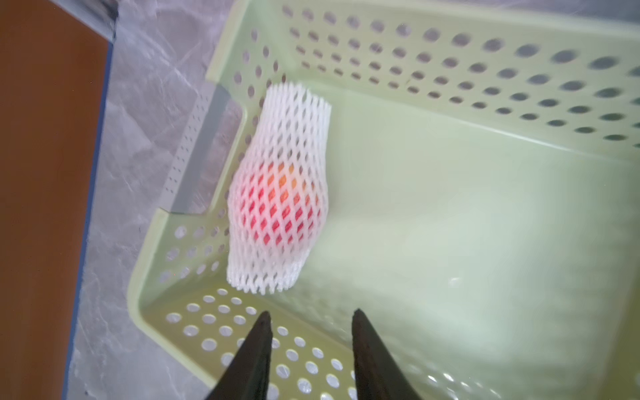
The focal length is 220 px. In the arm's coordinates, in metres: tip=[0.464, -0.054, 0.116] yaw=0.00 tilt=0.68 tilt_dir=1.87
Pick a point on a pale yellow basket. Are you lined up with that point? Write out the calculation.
Pale yellow basket: at (478, 242)
Spot straight below the gripper: (339, 282)
Error right in the image ≈ 0.103 m
Error up in the image ≈ 0.029 m
Image right, in the arm's axes = (cos(yaw), sin(yaw)) = (cos(0.00), sin(0.00)) = (1.000, 0.000)
Image up, in the arm's axes = (-sin(yaw), cos(yaw)) = (0.000, 1.000)
Move = error right × image right + error up × image up = 0.103 × (1.000, 0.000) + 0.029 × (0.000, 1.000) = (0.103, 0.029) m
New position = tip + move = (0.464, -0.054) + (0.103, 0.029) = (0.567, -0.025) m
Length of the move = √(0.103² + 0.029²) = 0.107 m
Lined up (within 0.02 m)? 0.107 ≥ 0.02, so no
